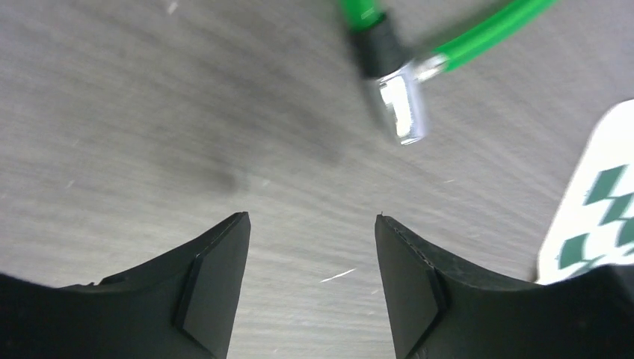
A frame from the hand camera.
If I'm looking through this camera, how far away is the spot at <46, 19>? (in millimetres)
approximately 103 millimetres
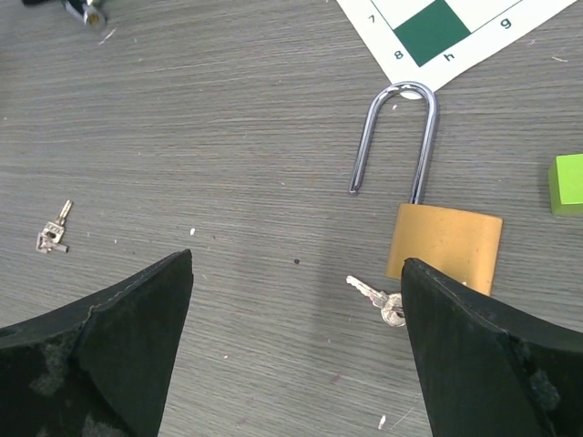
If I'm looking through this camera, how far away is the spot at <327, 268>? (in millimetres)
approximately 256 millimetres
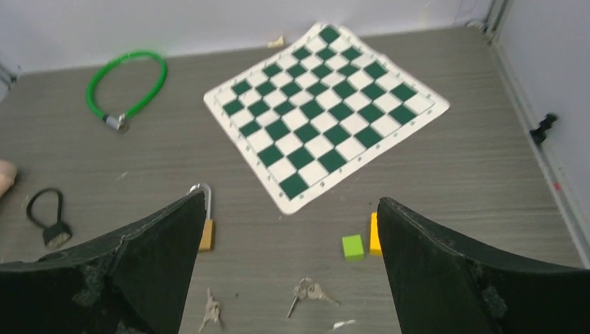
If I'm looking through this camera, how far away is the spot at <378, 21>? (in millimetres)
approximately 659 millimetres
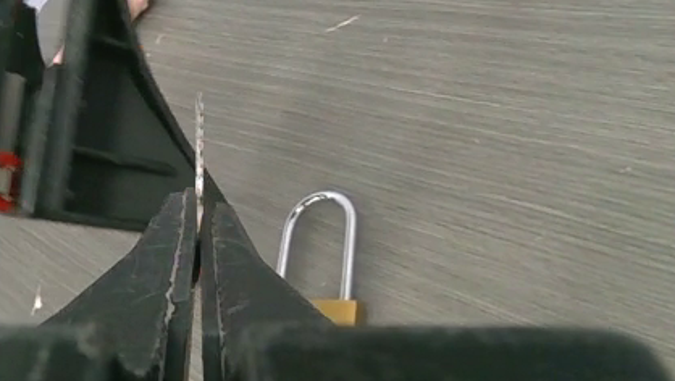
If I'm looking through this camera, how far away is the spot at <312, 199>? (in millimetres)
approximately 413 millimetres
